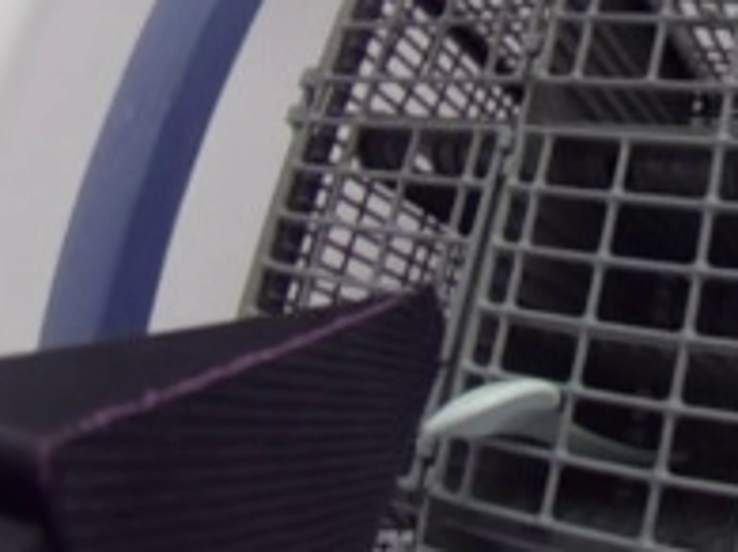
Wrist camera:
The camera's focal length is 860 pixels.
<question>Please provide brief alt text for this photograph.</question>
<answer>Dark ridged gripper finger near a pale curved object at a grey grid</answer>
<question>is the pale utensil handle at pixel (490, 406) nearer to camera compared to the spot at pixel (183, 13)
Answer in JSON.</question>
<answer>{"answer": false}</answer>
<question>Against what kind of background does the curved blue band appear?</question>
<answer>A plain, whitish surface</answer>
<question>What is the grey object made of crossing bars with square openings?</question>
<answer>It is a grey plastic or coated wire rack or basket with an open grid.</answer>
